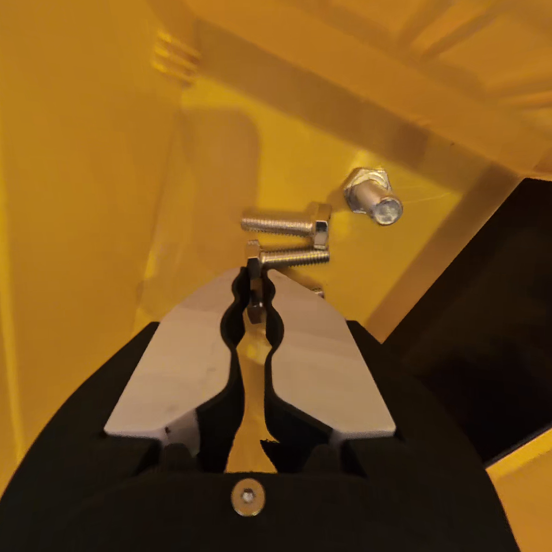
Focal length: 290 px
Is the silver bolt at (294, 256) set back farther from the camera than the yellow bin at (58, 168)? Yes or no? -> yes
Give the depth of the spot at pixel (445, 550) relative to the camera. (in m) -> about 0.044 metres
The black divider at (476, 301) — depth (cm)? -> about 11.3 centimetres
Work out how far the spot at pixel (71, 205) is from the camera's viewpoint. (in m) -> about 0.081 metres
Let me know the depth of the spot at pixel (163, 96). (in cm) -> about 10.4 centimetres
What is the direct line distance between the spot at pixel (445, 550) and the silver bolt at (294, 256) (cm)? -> about 10.2 centimetres
